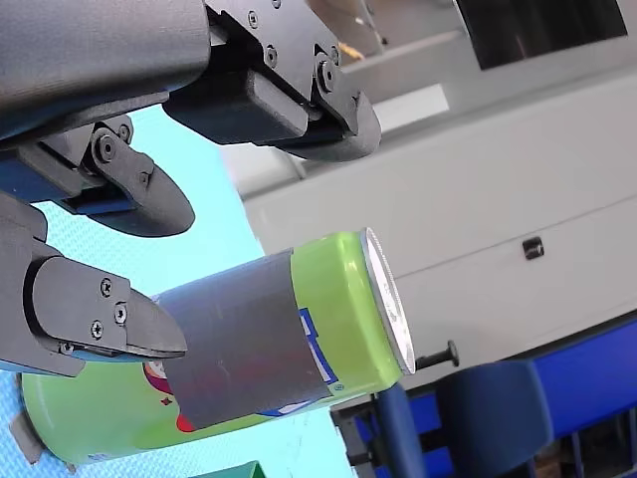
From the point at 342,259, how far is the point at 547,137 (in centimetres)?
179.1

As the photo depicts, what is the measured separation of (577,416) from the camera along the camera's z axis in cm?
247.5

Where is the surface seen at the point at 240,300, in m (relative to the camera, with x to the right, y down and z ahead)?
(-0.010, 0.009, 0.215)

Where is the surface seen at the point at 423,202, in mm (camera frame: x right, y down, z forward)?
(422, -194, 1822)

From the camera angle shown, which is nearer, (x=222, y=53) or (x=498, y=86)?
(x=222, y=53)

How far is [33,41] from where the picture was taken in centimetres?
6.6

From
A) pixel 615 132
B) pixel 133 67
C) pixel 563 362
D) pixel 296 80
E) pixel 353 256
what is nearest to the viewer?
pixel 133 67

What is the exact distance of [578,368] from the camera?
241.3cm

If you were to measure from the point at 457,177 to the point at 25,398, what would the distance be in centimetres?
171.6

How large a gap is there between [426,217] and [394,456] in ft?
2.192

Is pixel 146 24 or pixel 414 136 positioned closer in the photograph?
pixel 146 24

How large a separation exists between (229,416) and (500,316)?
1.877 m

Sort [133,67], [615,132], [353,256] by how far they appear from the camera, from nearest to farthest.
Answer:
1. [133,67]
2. [353,256]
3. [615,132]

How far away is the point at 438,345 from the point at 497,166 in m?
0.569

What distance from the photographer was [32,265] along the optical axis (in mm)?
112

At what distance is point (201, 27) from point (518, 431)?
5.350ft

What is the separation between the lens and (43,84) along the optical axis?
6.9 centimetres

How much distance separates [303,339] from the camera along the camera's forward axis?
0.206 meters

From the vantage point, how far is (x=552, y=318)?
1.929 m

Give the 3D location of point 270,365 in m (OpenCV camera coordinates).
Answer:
(0.000, 0.029, 0.209)

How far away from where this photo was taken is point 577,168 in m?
1.766

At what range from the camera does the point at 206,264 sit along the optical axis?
49.8 centimetres

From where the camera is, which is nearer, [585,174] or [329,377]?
[329,377]
